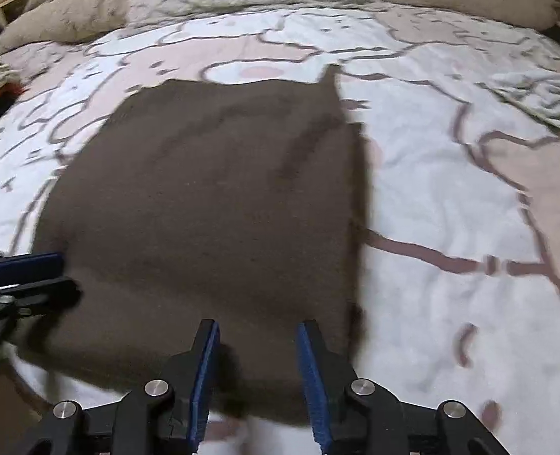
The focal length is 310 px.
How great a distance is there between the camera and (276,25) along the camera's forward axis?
0.49m

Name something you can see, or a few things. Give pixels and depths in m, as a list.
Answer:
- garment (209, 216): 0.162 m

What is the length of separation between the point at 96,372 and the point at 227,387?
76 millimetres

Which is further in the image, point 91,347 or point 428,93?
point 428,93

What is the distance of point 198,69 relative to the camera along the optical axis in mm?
385

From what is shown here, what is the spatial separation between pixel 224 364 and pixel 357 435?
0.265 ft

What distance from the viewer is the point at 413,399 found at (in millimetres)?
118

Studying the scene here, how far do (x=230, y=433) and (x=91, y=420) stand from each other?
0.07 metres

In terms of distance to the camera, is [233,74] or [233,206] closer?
[233,206]

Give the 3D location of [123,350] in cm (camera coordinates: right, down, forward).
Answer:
(-7.9, 6.2, 13.3)

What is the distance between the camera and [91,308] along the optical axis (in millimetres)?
143

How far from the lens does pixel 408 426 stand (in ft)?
0.21

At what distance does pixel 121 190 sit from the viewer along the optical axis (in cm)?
17.3

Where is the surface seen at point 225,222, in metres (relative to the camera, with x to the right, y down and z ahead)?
(-0.028, -0.002, 0.160)

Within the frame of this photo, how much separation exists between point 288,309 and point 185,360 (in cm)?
6.2

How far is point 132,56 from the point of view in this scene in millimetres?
484

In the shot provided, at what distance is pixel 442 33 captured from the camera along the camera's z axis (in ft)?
1.57

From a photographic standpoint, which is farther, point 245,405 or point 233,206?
point 233,206
